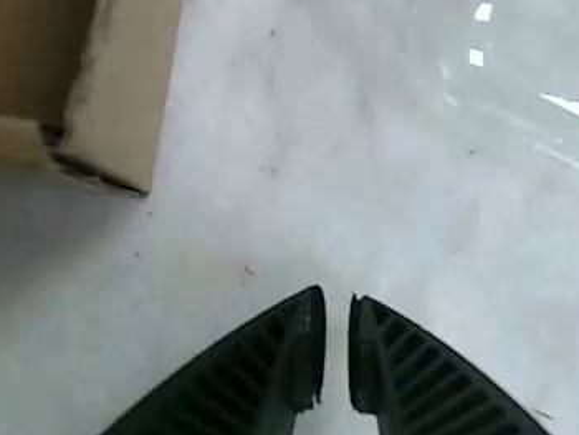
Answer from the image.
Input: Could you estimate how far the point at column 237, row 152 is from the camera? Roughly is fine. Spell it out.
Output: one hundred sixty-nine millimetres
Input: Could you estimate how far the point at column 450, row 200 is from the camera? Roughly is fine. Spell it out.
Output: one hundred sixty-five millimetres
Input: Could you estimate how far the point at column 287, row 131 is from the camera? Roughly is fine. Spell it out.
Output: one hundred sixty-nine millimetres
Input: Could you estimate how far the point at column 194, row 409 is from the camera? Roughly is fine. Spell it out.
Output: one hundred six millimetres
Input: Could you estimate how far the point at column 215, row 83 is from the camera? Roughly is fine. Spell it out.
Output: one hundred seventy-one millimetres
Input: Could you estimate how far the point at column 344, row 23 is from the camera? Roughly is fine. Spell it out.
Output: one hundred sixty-eight millimetres
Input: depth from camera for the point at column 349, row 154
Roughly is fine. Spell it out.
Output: one hundred sixty-seven millimetres
